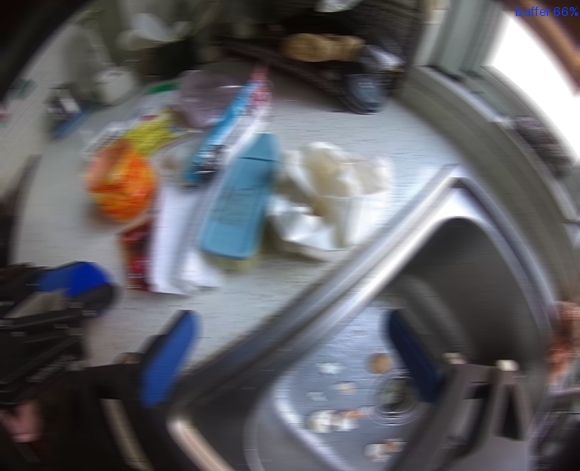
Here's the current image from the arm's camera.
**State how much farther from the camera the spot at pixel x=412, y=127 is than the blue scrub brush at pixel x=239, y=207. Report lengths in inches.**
4.9

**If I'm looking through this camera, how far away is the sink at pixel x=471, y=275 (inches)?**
8.2

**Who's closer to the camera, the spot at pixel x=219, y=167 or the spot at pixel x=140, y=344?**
spot at pixel x=140, y=344

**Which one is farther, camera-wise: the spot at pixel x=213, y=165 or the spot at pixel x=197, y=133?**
spot at pixel x=197, y=133

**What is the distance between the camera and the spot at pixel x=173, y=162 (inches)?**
8.1

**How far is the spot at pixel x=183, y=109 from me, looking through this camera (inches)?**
8.9

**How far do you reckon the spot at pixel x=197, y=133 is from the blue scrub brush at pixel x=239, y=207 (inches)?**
6.2

